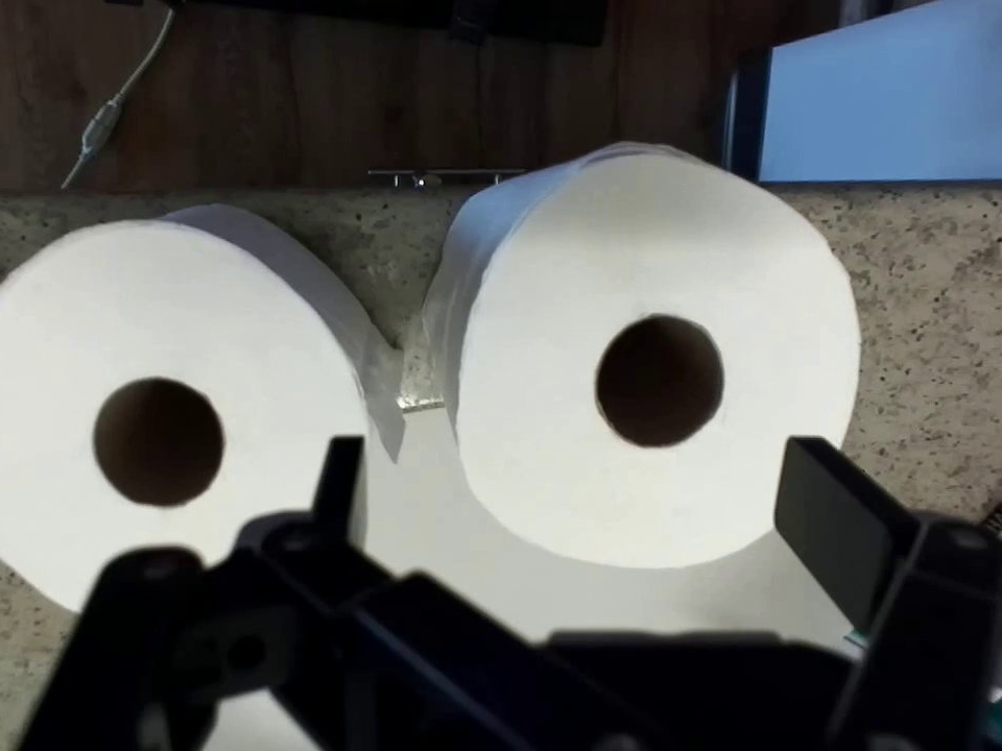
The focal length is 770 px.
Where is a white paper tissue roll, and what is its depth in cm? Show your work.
Position in the image: (640, 306)
Edge pixels: (597, 153), (705, 560)
Size in the image = √((705 − 597)² + (560 − 153)²) = 421 px
True size ≈ 13.9 cm
Distance = focal length × true size / size in the image = 770 × 13.9 / 421 = 25.4 cm
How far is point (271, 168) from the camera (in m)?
1.175
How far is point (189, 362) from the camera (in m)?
0.231
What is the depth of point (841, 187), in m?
0.350
